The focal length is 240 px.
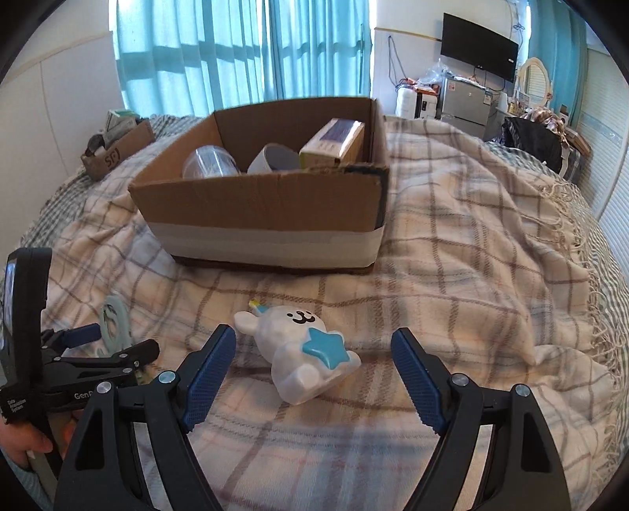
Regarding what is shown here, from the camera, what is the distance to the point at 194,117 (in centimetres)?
60.0

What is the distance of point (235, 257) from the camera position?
203 mm

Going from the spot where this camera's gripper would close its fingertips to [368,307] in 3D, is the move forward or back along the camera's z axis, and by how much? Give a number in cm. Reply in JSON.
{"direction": "forward", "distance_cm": 3.5}

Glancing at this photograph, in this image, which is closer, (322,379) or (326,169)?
(322,379)

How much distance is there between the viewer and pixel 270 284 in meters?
0.198

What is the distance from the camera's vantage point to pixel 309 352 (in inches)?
4.49

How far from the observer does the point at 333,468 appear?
0.271 ft

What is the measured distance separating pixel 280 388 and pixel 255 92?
7.133ft

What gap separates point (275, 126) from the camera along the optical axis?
27.9 cm

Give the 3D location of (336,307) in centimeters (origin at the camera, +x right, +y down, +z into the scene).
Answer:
(1.6, 3.2, 17.6)

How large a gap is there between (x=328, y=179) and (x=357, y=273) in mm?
91

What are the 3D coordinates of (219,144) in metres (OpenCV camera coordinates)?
(-0.135, -0.170, 0.297)

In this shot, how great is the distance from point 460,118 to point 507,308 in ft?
6.179

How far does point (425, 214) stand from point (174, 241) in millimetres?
257

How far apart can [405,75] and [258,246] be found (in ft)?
7.194

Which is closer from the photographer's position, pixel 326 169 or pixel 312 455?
pixel 312 455

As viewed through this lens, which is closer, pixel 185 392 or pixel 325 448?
pixel 185 392

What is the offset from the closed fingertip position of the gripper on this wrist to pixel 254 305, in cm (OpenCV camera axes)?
(-4.6, -0.5, 4.7)

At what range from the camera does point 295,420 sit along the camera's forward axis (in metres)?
0.126

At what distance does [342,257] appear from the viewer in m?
0.187

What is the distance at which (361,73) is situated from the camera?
164.4 cm

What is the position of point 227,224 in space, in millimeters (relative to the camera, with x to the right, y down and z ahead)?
(-65, -30, 171)

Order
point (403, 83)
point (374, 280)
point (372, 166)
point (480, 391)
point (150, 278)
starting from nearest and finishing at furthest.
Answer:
point (480, 391)
point (372, 166)
point (374, 280)
point (150, 278)
point (403, 83)

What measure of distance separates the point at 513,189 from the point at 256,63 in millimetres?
2146

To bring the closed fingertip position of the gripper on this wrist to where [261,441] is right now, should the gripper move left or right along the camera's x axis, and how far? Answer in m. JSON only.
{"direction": "left", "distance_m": 0.030}

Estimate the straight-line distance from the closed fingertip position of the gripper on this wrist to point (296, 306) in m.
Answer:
0.054

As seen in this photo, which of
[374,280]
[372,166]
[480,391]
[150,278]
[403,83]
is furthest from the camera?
[403,83]
